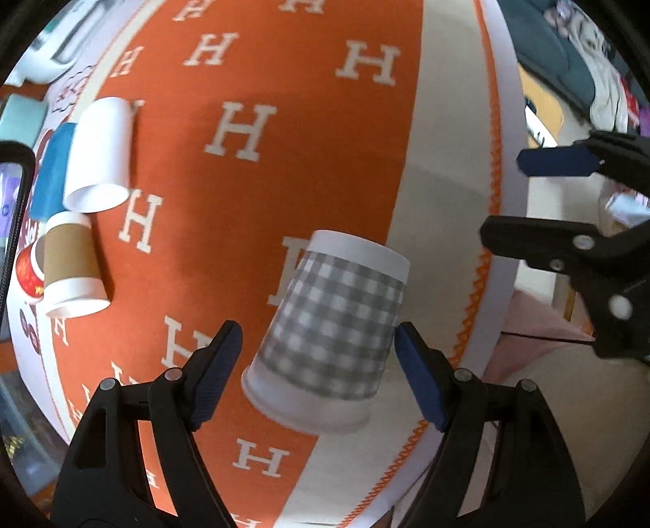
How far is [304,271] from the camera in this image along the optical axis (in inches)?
4.65

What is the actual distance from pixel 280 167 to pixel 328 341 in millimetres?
118

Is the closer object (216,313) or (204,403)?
(204,403)

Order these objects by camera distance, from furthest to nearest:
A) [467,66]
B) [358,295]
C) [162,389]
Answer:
[467,66] → [358,295] → [162,389]

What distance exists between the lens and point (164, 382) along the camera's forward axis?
65 millimetres

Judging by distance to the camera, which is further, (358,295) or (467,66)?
(467,66)

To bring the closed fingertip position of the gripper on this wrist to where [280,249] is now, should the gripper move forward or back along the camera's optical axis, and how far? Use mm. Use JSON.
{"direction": "forward", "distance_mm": 32}

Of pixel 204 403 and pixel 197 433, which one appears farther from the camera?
pixel 197 433

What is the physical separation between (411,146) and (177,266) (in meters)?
0.193

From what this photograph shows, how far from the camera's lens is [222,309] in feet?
0.544

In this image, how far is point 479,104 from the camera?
152 millimetres

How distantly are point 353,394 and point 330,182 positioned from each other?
12.8 centimetres

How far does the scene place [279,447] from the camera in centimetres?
16.5

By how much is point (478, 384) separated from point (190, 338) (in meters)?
0.187

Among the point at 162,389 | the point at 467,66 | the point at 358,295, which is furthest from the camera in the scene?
the point at 467,66

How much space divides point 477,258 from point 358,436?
0.166 meters

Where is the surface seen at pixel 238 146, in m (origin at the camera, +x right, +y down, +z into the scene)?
(-0.060, -0.081, 0.163)

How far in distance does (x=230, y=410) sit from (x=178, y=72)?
1.030 feet

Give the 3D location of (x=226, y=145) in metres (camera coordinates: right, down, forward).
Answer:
(-0.070, -0.083, 0.164)

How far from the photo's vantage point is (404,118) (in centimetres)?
15.7

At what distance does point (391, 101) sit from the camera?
15.7cm

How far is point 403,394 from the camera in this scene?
0.159 metres

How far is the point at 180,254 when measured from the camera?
6.57 inches

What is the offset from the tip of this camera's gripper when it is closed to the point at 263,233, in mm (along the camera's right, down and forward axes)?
(-37, -50, 33)

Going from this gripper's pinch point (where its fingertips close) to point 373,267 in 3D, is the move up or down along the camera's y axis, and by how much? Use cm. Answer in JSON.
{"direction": "up", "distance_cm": 3.0}

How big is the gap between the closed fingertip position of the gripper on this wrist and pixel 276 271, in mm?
50

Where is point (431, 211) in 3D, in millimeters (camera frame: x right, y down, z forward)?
(76, -31, 157)
